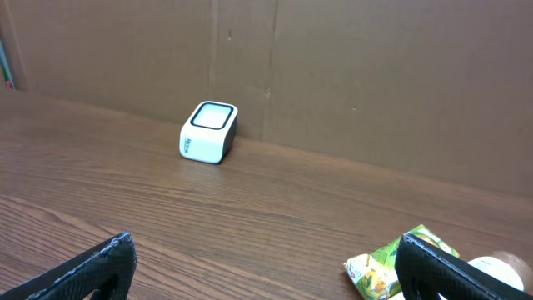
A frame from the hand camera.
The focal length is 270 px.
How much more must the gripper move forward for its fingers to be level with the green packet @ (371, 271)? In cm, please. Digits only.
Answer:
13
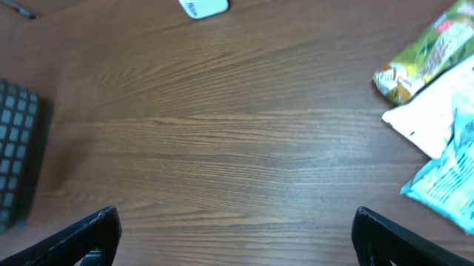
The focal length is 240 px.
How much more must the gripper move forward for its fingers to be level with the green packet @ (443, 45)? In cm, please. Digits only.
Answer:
22
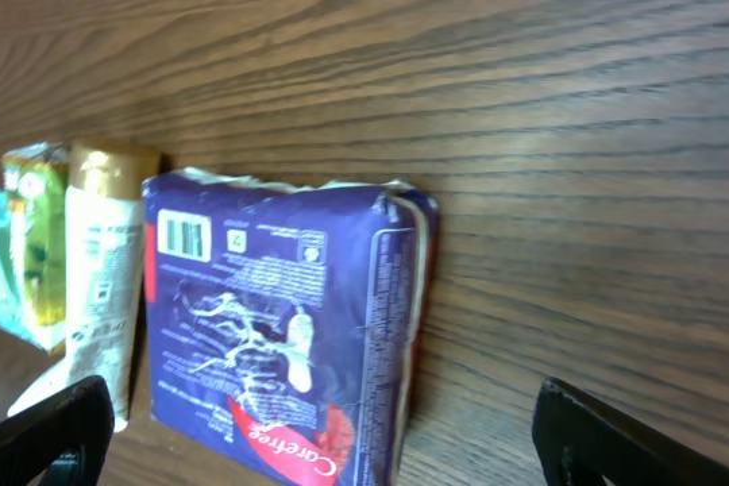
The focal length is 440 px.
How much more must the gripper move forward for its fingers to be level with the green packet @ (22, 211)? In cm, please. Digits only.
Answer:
18
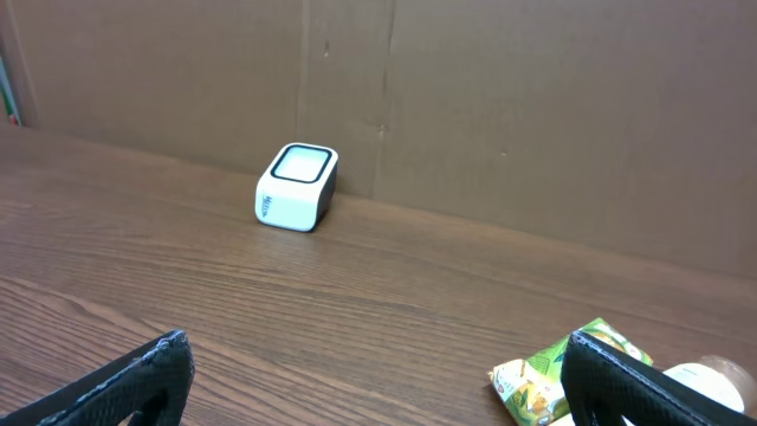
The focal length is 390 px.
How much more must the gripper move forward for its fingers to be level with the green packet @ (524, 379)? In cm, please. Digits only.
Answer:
13
